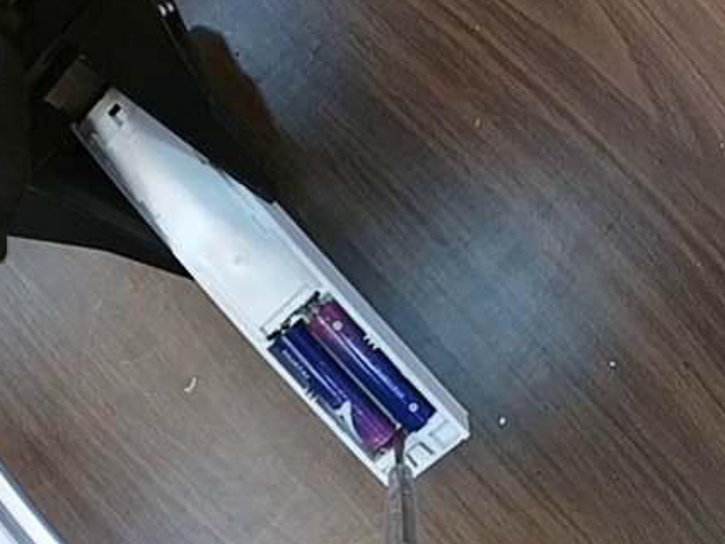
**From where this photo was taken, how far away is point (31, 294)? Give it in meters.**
The distance between the lens and point (31, 294) is 0.190 m.

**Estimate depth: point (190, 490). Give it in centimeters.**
Point (190, 490) has a depth from the camera of 18.3 cm.

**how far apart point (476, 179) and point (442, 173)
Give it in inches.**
The Euclidean distance from point (476, 179) to point (442, 173) measures 0.5 in.

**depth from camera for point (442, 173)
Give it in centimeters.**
The estimated depth of point (442, 173) from the camera is 18.7 cm.

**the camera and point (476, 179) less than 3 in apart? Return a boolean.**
false

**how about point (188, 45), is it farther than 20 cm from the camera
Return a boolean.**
false

